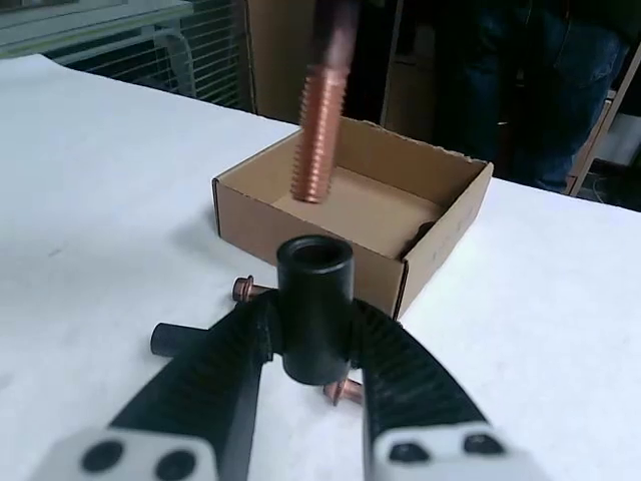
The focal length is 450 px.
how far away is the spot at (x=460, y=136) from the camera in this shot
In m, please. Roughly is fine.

1.12 m.

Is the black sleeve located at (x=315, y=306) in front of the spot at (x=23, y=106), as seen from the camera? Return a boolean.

True

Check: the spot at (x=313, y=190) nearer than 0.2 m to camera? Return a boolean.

True

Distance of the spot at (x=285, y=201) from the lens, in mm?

417 mm.

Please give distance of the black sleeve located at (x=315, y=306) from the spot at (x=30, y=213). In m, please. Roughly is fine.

0.33 m.

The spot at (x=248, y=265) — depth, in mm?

331 mm.

